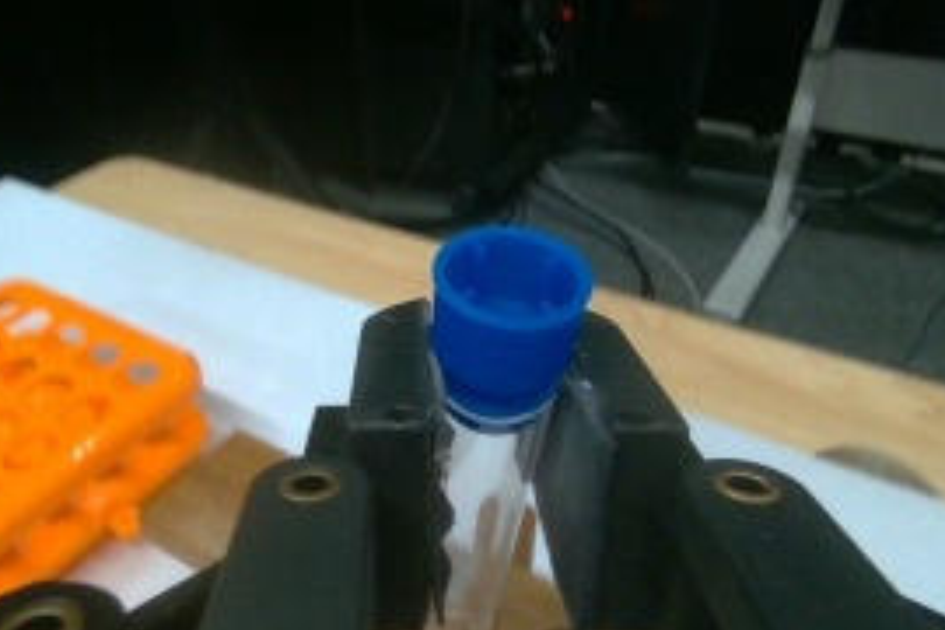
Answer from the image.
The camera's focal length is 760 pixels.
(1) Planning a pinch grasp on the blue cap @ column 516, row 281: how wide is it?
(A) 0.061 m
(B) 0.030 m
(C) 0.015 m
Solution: C
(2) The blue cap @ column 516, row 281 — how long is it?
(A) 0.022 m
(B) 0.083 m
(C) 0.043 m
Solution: A
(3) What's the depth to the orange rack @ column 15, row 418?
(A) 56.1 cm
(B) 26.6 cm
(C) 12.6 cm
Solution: B
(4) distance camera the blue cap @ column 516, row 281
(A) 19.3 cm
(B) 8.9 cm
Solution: B
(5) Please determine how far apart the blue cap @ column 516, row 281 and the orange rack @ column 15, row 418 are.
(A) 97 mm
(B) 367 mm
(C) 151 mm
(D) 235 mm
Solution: D
